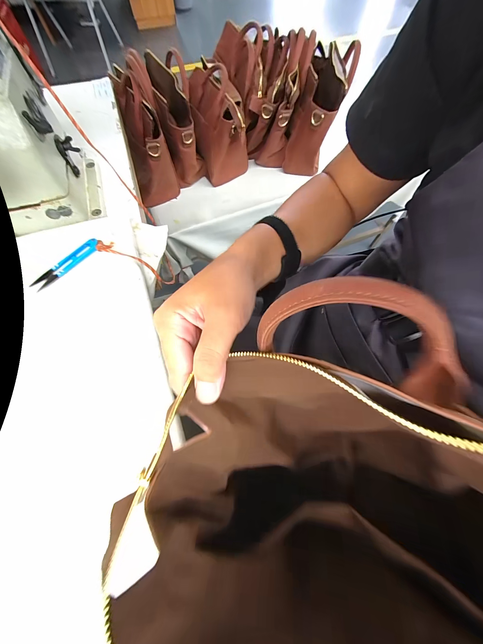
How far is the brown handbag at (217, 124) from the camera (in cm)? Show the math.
Edge pixels: (208, 63), (227, 183)
Real span ≈ 33.8 cm
Apparent span = √((227 − 208)² + (183 − 63)²) = 121 px
Focal length ≈ 230 px
Distance from the camera = focal length × real span / apparent span = 230 × 33.8 / 121 = 64.2 cm
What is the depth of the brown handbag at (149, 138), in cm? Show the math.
Edge pixels: (127, 53), (166, 202)
Real span ≈ 39.5 cm
Apparent span = √((166 − 127)² + (202 − 53)²) = 154 px
Distance from the camera = focal length × real span / apparent span = 230 × 39.5 / 154 = 59.0 cm
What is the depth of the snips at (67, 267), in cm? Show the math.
Edge pixels: (33, 286), (96, 239)
Real span ≈ 10.9 cm
Apparent span = √((96 − 33)² + (286 − 239)²) = 79 px
Distance from the camera = focal length × real span / apparent span = 230 × 10.9 / 79 = 31.7 cm
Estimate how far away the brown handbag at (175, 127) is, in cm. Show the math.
Edge pixels: (150, 50), (183, 188)
Real span ≈ 38.4 cm
Apparent span = √((183 − 150)² + (188 − 50)²) = 142 px
Distance from the camera = focal length × real span / apparent span = 230 × 38.4 / 142 = 62.2 cm
